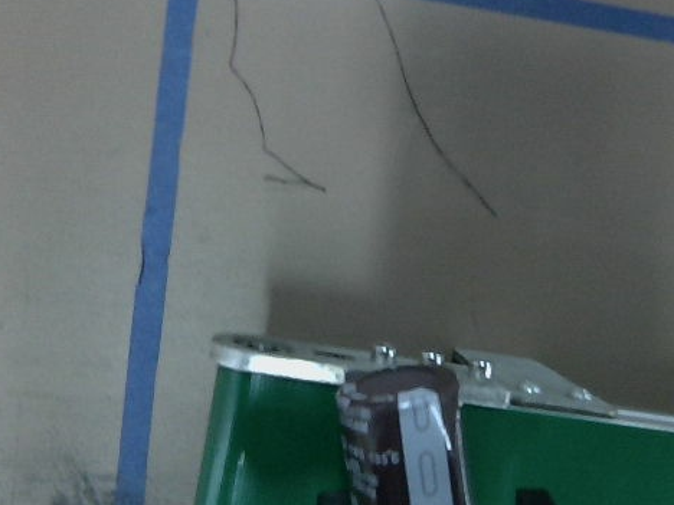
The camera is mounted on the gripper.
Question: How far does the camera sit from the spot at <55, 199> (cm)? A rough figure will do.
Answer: 24 cm from the camera.

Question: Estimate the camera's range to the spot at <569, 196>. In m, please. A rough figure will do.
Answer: 0.25 m from the camera.

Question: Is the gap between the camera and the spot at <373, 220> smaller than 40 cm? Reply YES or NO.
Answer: YES

